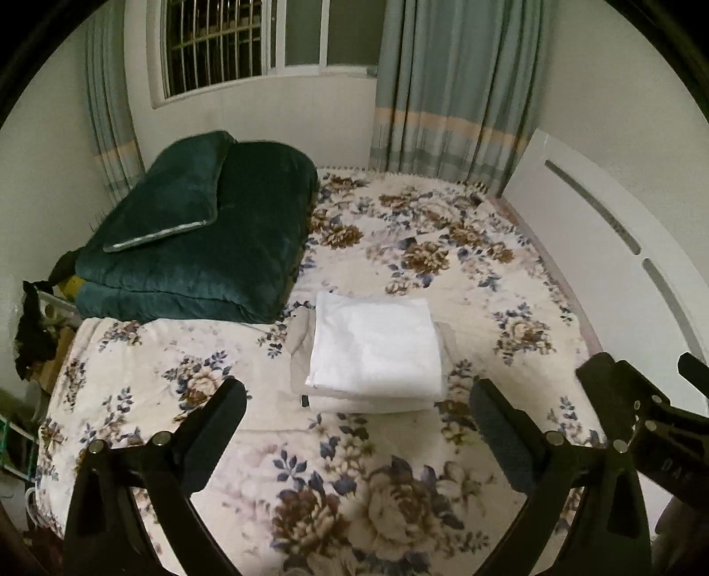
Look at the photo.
(1) What's the depth of pixel (256, 167) in this frame? No need to be exact. Say it as you would aloud.
Solution: eighty-two centimetres
(2) Between pixel (132, 351) and pixel (316, 196), what's closest to the camera?
Solution: pixel (132, 351)
(3) Say how far pixel (316, 196) is from pixel (424, 274). No need to be exact. Say it as you would aloud.
Solution: fifty-four centimetres
(4) From pixel (132, 351), how far is pixel (241, 271)? No need to be exact. Say it as you would aloud.
Solution: forty-one centimetres
(5) Work out how much farther pixel (424, 274) lies from the camera than pixel (344, 379) does. No need to be exact. Say it as you would aloud.
Solution: thirty-six centimetres
